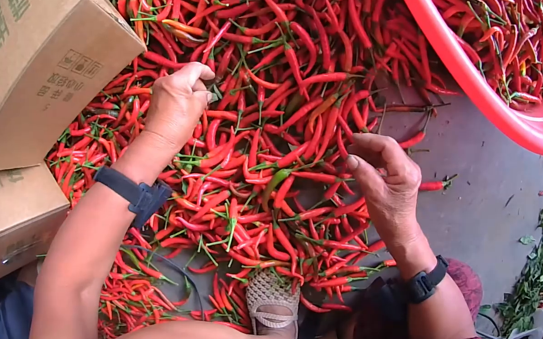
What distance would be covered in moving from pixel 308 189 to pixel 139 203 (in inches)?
9.93

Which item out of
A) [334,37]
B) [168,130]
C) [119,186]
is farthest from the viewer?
[334,37]

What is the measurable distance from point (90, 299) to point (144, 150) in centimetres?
17.7

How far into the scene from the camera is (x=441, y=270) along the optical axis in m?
0.291

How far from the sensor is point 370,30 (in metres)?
0.345

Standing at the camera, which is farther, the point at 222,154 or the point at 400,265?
the point at 222,154

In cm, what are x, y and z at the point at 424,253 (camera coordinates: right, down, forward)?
(18.4, 9.6, 28.8)

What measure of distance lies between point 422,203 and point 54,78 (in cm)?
55.5

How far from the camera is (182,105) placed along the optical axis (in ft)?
1.020

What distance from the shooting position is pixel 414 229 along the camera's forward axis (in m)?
0.294

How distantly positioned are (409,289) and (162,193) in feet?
1.102

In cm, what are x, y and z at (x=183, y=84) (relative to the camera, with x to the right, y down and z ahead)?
(-10.2, -10.2, 30.9)

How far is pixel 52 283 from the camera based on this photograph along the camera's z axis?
19.5 centimetres

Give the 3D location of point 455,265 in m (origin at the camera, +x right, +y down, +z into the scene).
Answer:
(0.286, 0.141, 0.343)

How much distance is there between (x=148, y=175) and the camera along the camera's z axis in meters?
0.295

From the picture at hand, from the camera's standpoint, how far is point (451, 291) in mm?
277

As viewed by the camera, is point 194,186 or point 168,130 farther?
point 194,186

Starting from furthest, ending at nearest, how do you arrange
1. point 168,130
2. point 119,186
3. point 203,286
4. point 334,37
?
point 203,286, point 334,37, point 168,130, point 119,186

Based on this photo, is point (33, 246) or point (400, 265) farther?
point (33, 246)

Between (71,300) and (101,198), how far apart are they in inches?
4.43

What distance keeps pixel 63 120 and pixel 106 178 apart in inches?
6.88

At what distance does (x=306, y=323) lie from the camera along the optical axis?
1.604ft

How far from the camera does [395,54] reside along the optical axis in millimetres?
347
